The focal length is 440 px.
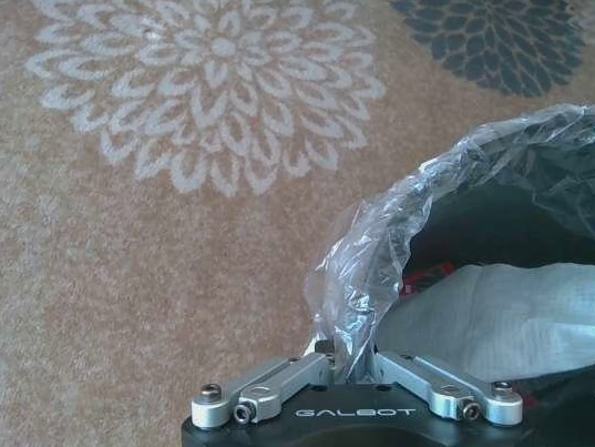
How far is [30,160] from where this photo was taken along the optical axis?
1.587 ft

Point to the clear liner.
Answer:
(406,213)

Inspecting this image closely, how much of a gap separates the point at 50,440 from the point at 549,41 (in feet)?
2.99

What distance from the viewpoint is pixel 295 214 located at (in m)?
0.52

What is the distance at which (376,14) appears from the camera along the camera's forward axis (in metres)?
0.69

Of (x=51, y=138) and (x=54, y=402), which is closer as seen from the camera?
(x=54, y=402)

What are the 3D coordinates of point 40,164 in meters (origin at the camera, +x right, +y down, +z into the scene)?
(-0.276, -0.062, 0.484)

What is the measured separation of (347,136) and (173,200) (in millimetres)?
239

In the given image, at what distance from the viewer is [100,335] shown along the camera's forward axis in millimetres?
427

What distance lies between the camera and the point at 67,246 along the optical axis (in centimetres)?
45.5

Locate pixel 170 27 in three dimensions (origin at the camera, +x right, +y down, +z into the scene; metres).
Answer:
(-0.167, -0.257, 0.595)

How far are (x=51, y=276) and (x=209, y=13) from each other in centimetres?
40.3

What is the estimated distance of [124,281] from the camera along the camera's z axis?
1.485 ft

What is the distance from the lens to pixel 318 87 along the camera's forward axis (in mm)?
607

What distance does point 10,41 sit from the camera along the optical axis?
536 mm

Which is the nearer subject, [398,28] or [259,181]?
[259,181]

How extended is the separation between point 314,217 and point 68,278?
0.27 m
